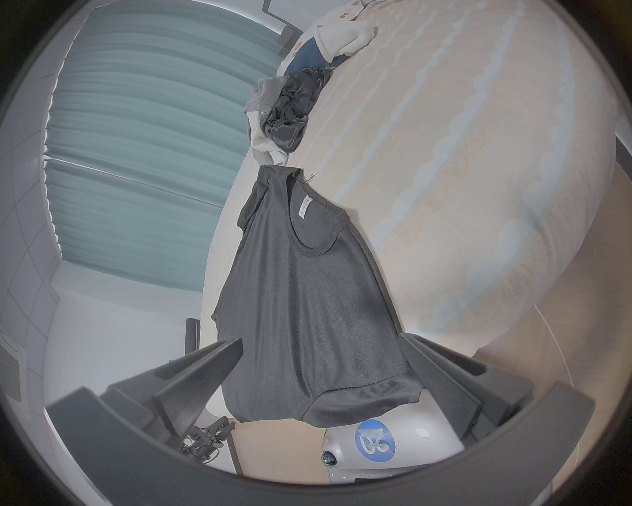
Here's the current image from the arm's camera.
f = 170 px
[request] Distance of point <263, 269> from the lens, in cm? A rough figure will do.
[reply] Close to 30 cm.
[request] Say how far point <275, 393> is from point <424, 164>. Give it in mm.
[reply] About 328 mm apart.
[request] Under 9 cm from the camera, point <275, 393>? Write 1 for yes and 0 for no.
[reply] 0
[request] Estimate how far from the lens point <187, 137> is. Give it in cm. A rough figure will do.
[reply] 106 cm.
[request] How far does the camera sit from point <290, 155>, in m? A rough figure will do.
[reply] Close to 0.35 m.
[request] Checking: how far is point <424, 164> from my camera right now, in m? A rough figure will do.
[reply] Its depth is about 0.11 m.
